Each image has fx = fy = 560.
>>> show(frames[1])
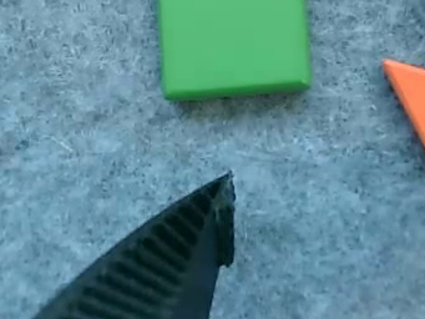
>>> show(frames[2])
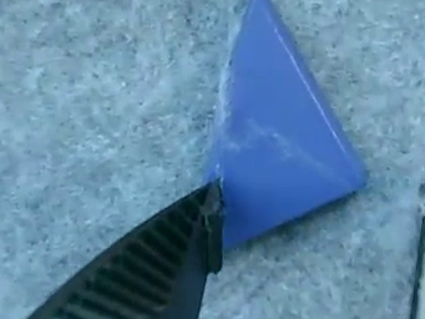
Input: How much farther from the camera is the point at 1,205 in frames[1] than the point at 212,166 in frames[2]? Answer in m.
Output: 0.021m
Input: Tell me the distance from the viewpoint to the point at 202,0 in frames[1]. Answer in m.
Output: 0.128m
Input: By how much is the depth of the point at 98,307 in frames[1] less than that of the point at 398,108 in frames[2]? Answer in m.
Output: 0.025m
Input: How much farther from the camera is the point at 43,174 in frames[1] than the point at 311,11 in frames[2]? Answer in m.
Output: 0.033m
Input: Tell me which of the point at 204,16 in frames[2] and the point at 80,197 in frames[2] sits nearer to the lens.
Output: the point at 204,16 in frames[2]
